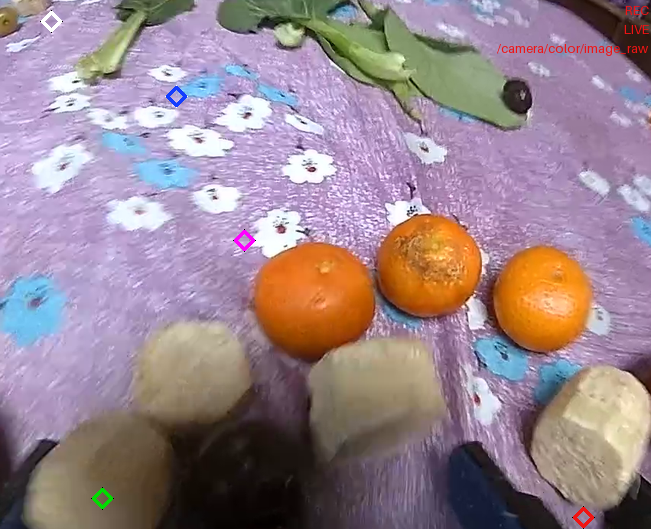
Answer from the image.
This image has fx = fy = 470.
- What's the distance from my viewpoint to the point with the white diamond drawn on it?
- Maybe 274 millimeters.
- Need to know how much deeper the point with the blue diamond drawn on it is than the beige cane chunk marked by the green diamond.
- The point with the blue diamond drawn on it is farther by 141 millimeters.
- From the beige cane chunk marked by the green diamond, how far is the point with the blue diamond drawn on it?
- About 194 millimeters, straight-line.
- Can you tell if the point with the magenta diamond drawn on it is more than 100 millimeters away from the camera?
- Yes
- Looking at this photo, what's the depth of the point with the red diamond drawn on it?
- Around 117 millimeters.
